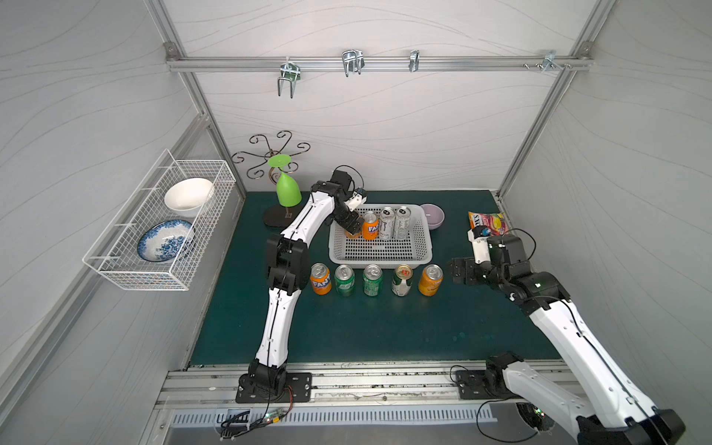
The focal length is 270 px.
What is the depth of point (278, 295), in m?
0.630
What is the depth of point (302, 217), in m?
0.665
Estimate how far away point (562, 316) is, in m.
0.472
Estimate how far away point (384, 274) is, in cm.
86.9
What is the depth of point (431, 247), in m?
0.941
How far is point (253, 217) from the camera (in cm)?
116.1
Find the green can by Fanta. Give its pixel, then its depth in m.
(373, 273), 0.863 m
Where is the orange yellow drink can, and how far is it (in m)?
(431, 276), 0.879 m
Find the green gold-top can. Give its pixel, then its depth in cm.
(401, 284), 86.4 cm
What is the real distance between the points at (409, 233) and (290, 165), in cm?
53.2
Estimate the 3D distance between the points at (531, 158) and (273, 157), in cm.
99.6
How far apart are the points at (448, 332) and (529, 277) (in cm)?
40.7
